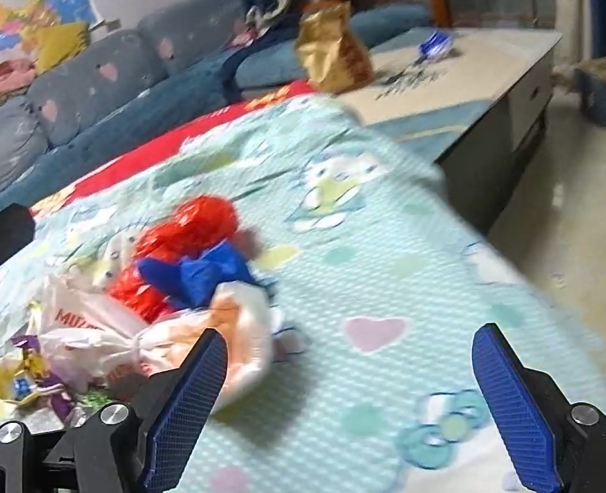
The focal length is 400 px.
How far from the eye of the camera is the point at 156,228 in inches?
11.58

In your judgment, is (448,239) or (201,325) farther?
(448,239)

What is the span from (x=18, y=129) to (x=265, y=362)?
8.651ft

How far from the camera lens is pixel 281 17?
233.7cm

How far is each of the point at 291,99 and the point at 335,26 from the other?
530mm

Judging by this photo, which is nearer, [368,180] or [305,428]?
[305,428]

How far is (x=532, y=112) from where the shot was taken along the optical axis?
3.542ft

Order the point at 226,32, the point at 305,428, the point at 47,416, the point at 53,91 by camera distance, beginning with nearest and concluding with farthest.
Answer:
1. the point at 305,428
2. the point at 47,416
3. the point at 53,91
4. the point at 226,32

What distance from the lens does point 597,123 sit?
4.185ft

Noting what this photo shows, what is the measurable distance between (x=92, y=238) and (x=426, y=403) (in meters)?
0.42

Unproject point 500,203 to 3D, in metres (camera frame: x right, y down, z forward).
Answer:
(0.589, -0.129, 1.077)

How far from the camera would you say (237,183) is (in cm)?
38.9

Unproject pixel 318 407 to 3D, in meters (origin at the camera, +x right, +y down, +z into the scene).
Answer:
(0.007, 0.084, 0.196)

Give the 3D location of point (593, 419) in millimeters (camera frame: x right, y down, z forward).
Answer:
(61, 38, 62)

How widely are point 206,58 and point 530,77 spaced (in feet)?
7.42

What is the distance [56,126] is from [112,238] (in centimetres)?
234.4

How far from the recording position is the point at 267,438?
190mm

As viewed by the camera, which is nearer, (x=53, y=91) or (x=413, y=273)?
(x=413, y=273)

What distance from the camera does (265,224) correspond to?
354 millimetres

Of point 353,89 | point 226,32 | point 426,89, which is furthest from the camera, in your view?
point 226,32

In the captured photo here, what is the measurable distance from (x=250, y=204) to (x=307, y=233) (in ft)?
0.27

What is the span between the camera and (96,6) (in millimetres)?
2303

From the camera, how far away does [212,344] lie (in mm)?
108
